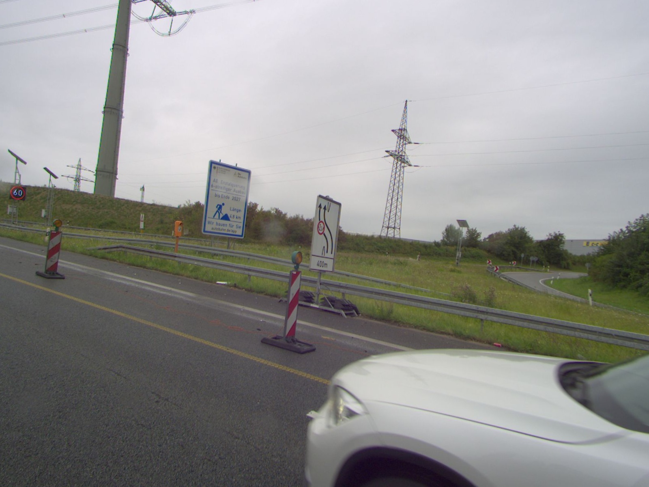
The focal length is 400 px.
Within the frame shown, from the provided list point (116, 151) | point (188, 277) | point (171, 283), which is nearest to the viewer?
point (171, 283)

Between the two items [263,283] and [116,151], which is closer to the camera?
[263,283]

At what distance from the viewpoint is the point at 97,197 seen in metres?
64.4

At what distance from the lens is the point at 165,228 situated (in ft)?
197

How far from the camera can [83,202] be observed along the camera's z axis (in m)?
62.4

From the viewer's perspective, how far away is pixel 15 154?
31996mm

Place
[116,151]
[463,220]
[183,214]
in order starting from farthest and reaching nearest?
1. [116,151]
2. [183,214]
3. [463,220]

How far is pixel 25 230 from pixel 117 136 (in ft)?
184

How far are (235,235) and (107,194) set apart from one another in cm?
6460

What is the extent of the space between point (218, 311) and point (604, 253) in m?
59.1

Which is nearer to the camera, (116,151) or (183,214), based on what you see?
(183,214)

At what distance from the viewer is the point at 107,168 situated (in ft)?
253

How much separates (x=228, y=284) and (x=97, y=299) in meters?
6.13

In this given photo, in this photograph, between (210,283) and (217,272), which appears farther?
(217,272)

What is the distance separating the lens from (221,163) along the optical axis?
23769mm

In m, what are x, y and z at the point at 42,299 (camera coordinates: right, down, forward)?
(-5.33, 1.01, 7.38)

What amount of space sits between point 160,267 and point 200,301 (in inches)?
306

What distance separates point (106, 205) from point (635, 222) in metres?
72.3

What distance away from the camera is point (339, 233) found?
1189 cm

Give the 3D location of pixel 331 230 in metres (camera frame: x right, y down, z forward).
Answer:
(0.22, -0.41, 13.74)

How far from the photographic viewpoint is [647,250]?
3880cm

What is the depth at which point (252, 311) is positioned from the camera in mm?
9166

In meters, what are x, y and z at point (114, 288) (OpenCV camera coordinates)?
(-5.28, 1.08, 9.88)
